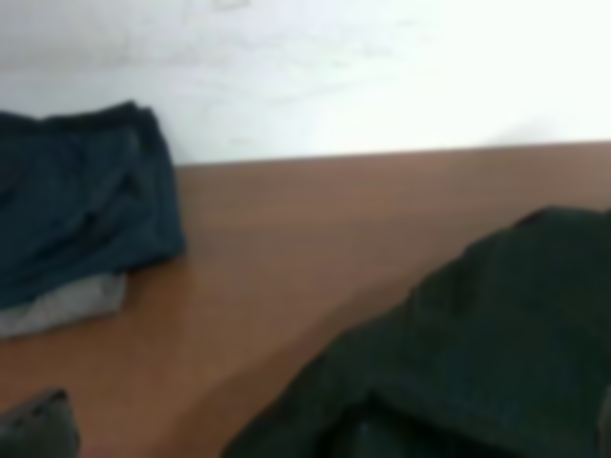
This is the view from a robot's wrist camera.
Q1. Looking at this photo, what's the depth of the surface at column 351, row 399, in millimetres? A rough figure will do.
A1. 266 mm

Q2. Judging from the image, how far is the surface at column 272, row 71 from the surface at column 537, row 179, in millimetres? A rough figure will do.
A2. 305 mm

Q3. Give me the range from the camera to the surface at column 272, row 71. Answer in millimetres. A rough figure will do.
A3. 584 mm

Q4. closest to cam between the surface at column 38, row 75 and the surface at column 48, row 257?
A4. The surface at column 48, row 257

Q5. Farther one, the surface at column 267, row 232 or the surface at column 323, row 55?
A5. The surface at column 323, row 55

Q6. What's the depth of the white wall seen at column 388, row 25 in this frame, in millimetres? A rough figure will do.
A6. 560 mm

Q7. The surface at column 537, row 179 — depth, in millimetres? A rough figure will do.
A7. 550 mm

